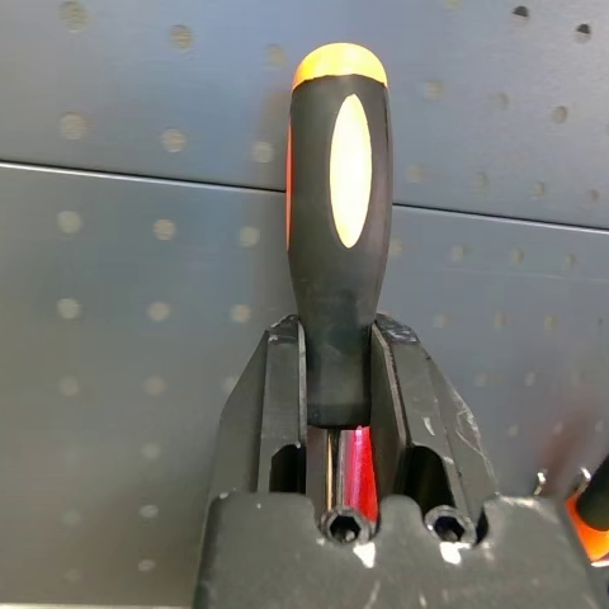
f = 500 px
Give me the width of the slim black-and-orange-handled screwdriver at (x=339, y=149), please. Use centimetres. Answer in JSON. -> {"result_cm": 2.3}
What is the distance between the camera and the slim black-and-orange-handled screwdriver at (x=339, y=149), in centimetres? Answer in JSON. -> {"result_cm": 10.7}
